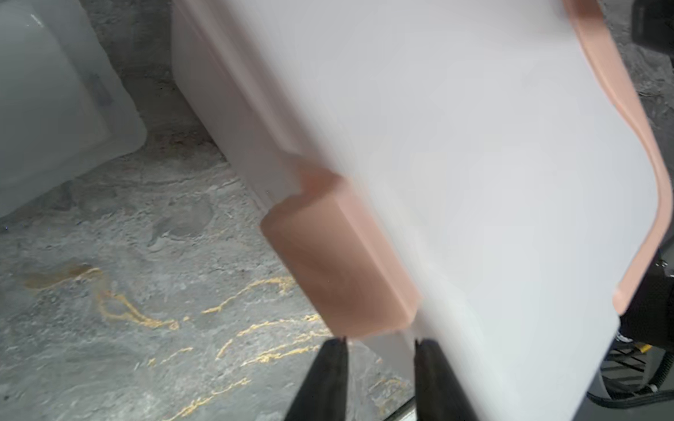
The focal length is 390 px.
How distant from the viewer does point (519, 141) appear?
0.134 m

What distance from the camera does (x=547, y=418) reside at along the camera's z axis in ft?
0.469

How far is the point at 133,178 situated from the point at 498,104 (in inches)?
7.65

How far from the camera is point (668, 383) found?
14.23 inches

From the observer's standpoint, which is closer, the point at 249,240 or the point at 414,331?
the point at 414,331

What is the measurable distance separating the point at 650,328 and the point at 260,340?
0.355 meters

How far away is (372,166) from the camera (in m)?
0.114

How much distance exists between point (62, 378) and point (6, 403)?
21 millimetres

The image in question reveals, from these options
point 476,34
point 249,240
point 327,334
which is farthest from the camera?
point 327,334

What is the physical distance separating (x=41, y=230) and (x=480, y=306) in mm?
210

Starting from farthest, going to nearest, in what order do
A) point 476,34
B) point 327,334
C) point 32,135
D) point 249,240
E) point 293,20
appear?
1. point 327,334
2. point 249,240
3. point 32,135
4. point 476,34
5. point 293,20

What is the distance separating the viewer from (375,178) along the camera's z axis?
11.5cm

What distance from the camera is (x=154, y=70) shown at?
22.7 centimetres

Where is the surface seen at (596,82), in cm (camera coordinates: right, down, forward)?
(11.5, -5.3, 15.3)

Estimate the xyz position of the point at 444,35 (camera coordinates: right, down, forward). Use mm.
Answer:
(36, -55, 120)

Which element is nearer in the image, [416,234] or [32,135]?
[416,234]

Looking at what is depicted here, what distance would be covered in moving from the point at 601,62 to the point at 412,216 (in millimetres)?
119

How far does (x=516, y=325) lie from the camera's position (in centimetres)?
13.6

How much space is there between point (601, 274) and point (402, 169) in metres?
0.105

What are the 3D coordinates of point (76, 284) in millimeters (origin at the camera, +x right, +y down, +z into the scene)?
(-129, 32, 220)

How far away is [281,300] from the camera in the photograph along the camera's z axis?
0.859 feet

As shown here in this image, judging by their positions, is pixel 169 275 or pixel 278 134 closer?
pixel 278 134

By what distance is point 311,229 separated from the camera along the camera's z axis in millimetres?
123
